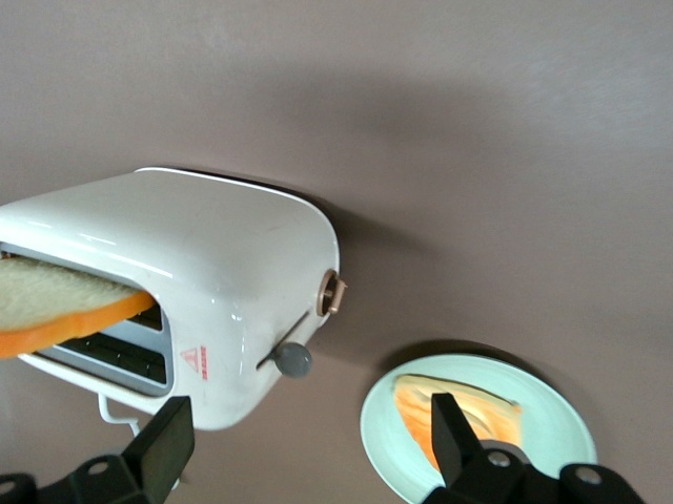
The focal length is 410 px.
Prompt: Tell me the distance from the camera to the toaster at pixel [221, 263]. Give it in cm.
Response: 24.0 cm.

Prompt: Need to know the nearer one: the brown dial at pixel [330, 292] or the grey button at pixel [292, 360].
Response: The grey button.

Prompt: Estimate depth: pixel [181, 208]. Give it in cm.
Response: 29.8 cm.

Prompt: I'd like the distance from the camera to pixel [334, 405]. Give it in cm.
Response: 42.8 cm.

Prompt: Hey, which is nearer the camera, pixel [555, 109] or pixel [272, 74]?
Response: Pixel [555, 109].

